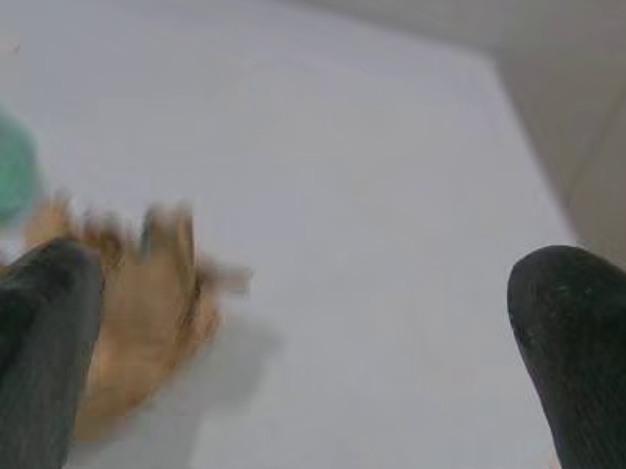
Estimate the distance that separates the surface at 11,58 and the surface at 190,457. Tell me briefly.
30.8cm or so.
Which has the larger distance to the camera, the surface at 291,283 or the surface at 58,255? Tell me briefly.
The surface at 291,283, by depth.
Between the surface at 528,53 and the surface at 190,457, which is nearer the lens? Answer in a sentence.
The surface at 190,457 sits closer.
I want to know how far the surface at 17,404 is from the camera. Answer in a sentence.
It's about 6.5cm away.
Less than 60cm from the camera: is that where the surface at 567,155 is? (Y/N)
N
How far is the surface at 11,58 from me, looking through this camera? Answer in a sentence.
That's 37.9cm.
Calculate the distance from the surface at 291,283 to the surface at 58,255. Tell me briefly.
Roughly 17.7cm in a straight line.
